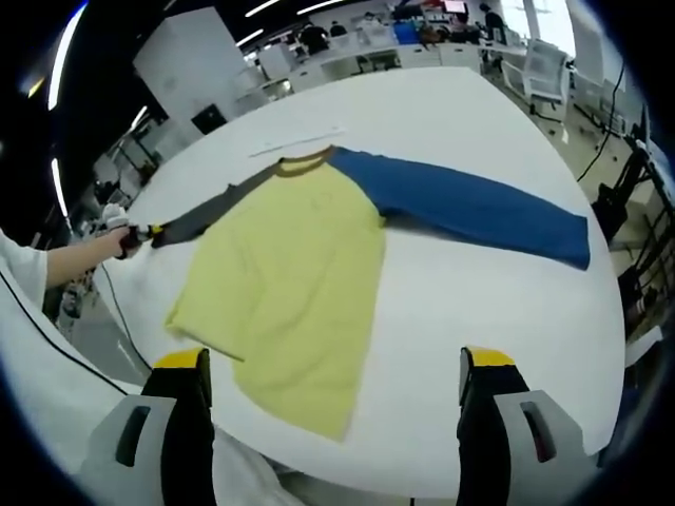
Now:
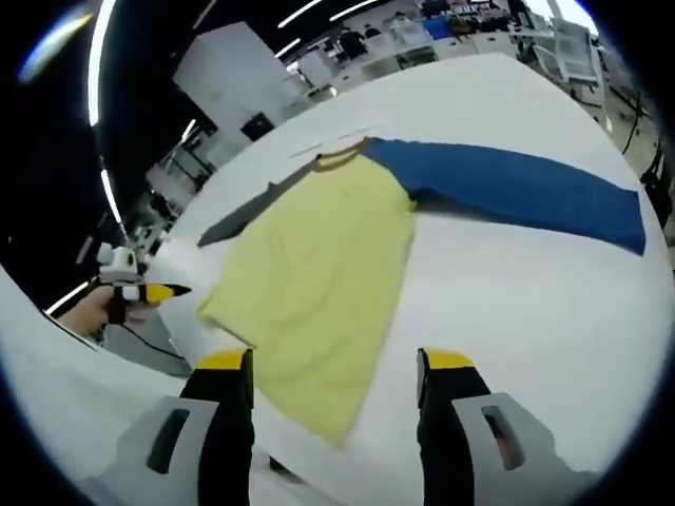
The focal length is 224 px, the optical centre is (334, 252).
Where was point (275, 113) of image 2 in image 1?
[228, 105]
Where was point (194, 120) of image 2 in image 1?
[145, 107]
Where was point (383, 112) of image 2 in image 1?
[347, 118]
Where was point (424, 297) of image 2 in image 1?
[398, 307]
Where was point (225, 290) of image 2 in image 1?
[191, 299]
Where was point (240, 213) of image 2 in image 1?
[198, 214]
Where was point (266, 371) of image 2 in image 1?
[253, 381]
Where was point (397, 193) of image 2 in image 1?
[365, 207]
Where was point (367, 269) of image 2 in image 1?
[344, 281]
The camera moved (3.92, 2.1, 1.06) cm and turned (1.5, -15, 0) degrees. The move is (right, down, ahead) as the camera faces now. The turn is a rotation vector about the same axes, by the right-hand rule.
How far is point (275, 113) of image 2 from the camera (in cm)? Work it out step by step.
Match in image 1: (228, 105)
Lens distortion: too large to triangulate
Depth by eye ≈ 262.6 cm
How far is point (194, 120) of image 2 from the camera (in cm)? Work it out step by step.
Match in image 1: (145, 107)
Lens distortion: too large to triangulate
Depth by eye ≈ 289.5 cm
